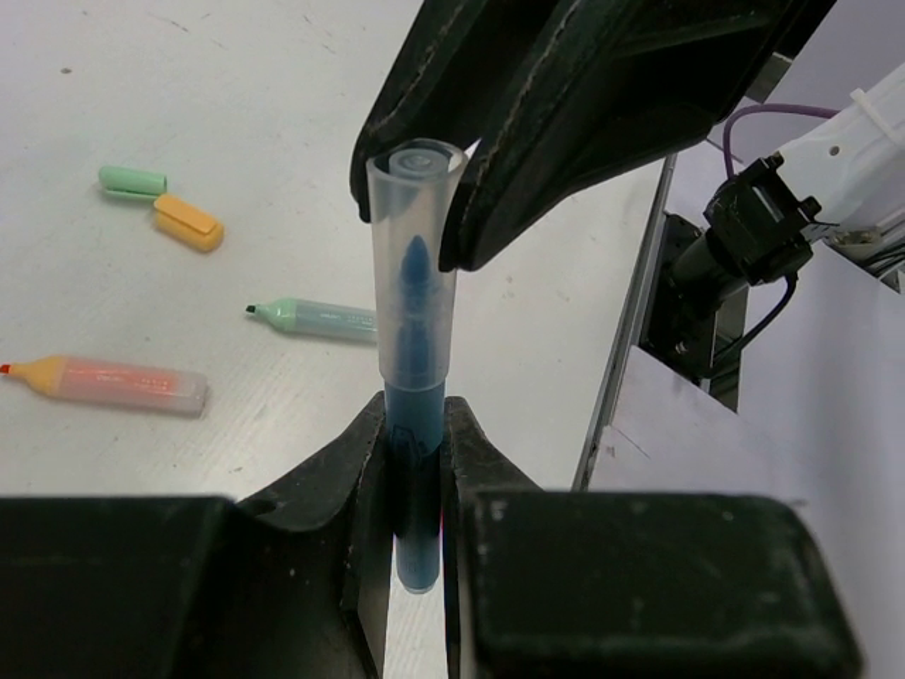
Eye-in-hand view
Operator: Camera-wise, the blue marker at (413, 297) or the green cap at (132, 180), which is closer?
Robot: The blue marker, it seems.
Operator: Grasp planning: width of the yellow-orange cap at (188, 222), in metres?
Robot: Around 0.025 metres, I'd say.
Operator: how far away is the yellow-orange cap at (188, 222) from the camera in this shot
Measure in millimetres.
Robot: Roughly 369 millimetres from the viewpoint.
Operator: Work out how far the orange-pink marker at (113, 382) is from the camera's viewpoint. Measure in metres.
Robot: It's roughly 0.307 metres from the lens.
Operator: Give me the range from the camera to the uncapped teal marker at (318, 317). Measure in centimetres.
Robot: Close to 37.6 centimetres.
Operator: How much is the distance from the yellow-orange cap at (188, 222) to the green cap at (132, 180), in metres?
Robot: It comes to 0.047 metres.
